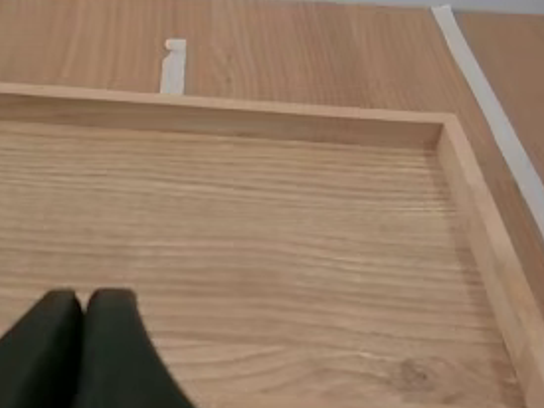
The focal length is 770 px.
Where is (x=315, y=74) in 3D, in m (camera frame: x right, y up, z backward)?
(0.023, 0.070, -0.411)

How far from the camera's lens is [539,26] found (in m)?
0.481

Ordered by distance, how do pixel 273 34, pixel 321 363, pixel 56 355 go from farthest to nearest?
pixel 273 34
pixel 321 363
pixel 56 355

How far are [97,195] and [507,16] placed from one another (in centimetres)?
30.2

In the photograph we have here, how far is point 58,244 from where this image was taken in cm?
28.4

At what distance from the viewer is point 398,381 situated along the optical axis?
26.1cm

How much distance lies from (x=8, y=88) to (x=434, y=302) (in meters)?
0.199

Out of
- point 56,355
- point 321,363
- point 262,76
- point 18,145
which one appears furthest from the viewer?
point 262,76

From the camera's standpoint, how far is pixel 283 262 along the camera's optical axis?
0.294 metres

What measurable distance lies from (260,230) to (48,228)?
0.269 feet

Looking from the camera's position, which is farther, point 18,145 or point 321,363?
point 18,145

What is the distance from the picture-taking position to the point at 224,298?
0.277 metres

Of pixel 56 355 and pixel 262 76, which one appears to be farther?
pixel 262 76

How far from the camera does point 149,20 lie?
43.6 cm

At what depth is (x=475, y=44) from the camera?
0.455 metres

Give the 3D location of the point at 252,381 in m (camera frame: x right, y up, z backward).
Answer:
(-0.007, -0.056, -0.253)

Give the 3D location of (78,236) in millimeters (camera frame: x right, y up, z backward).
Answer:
(-74, -12, -288)

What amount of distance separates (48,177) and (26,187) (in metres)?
0.010

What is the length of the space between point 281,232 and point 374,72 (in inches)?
5.91

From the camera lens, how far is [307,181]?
0.331m

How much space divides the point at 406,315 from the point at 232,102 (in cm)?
12.1

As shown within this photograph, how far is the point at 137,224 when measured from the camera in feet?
0.979

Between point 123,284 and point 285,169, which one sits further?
point 285,169
